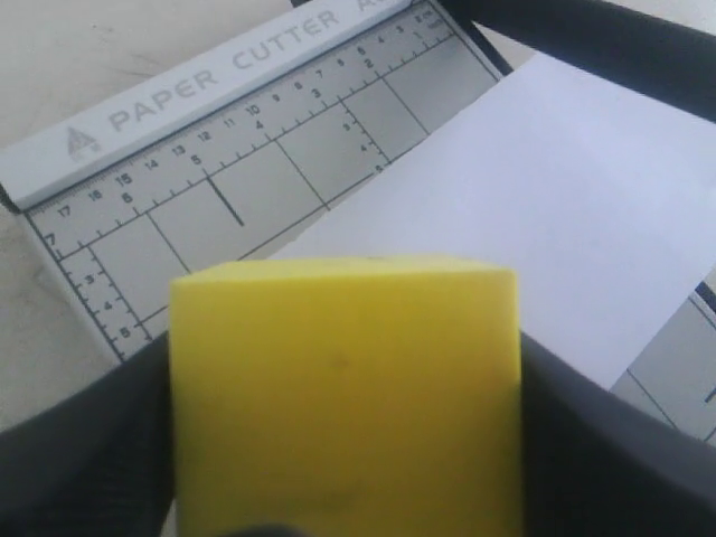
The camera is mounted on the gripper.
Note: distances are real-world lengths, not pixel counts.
Between the spot at 584,425 and the spot at 66,173, the distance is 0.159 m.
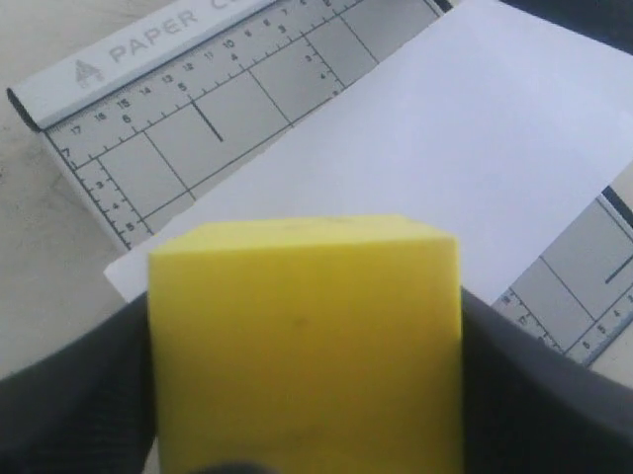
Between the spot at 353,264 and the spot at 463,43, the distance is 0.174 m.
